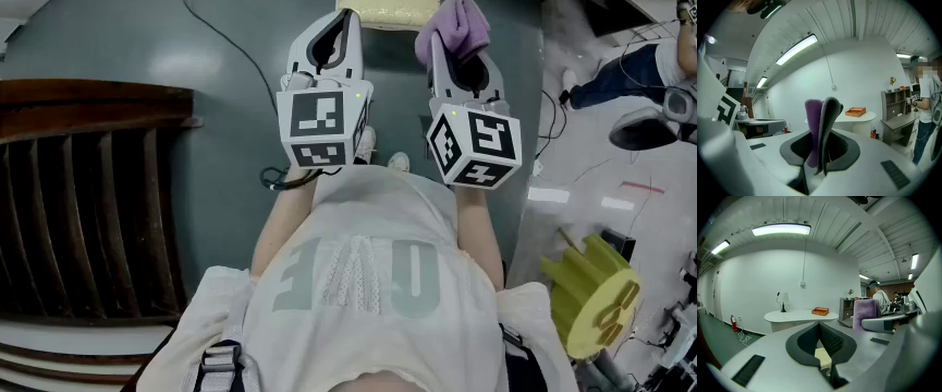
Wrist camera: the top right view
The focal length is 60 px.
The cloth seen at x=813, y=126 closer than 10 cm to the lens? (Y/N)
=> Y
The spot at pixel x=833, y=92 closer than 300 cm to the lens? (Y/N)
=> Y
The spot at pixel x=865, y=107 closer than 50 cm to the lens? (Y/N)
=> N
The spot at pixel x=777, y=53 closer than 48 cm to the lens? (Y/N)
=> N
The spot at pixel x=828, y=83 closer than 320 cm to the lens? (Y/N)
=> Y
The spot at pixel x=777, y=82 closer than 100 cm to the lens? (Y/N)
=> N
